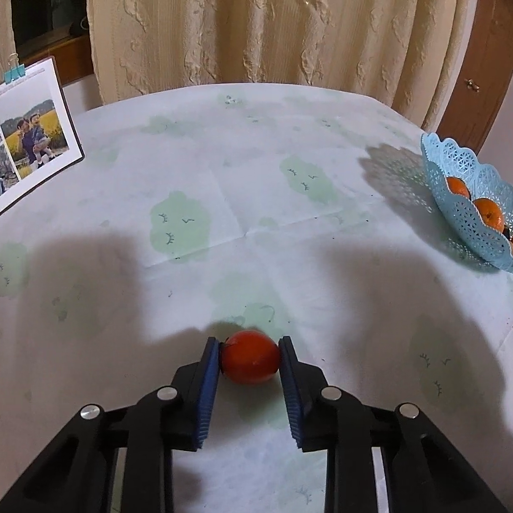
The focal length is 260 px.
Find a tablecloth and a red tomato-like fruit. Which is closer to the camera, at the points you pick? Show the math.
Tablecloth: pixel (252, 169), depth ~ 22.2 cm
Red tomato-like fruit: pixel (251, 356), depth ~ 11.0 cm
Depths: 11.0 < 22.2
Closer to the camera: red tomato-like fruit
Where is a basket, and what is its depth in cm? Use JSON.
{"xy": [458, 169], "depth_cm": 24.2}
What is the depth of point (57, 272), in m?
0.149
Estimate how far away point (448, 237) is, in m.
0.197
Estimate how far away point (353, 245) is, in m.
0.178
